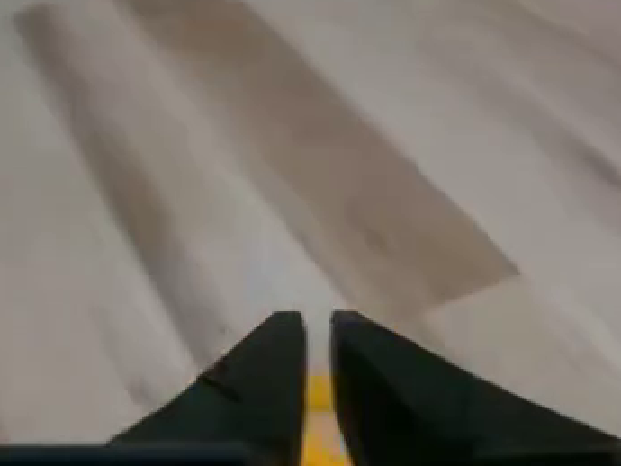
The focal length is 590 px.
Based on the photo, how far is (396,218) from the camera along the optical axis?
17.6 centimetres

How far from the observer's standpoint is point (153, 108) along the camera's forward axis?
208mm

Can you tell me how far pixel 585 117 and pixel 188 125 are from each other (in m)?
0.12

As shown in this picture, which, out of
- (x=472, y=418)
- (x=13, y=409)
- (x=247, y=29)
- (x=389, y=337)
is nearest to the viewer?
(x=472, y=418)

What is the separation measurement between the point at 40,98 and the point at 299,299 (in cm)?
13.1

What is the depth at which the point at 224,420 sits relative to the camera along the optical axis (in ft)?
0.21

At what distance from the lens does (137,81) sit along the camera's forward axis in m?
0.21

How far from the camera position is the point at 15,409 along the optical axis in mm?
159

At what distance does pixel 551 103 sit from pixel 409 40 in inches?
2.02

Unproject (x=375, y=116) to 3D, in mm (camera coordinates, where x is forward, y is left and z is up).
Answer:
(194, -20, 37)

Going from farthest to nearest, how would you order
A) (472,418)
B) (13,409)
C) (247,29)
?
(247,29) > (13,409) > (472,418)

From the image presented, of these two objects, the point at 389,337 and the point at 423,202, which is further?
the point at 423,202

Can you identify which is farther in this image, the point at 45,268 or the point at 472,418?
the point at 45,268

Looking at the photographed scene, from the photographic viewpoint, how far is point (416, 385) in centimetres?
7.5

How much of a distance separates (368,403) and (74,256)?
127 mm

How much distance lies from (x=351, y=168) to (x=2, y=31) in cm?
16.5

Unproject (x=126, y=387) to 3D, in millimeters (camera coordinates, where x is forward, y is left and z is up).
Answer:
(160, 51, -43)

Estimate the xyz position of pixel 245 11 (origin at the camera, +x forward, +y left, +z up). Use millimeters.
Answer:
(226, 25, 84)

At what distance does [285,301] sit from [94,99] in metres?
0.11

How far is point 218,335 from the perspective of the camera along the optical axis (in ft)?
0.54

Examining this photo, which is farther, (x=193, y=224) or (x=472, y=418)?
(x=193, y=224)

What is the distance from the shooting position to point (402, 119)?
0.19 meters

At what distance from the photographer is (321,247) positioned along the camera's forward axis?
0.17 meters
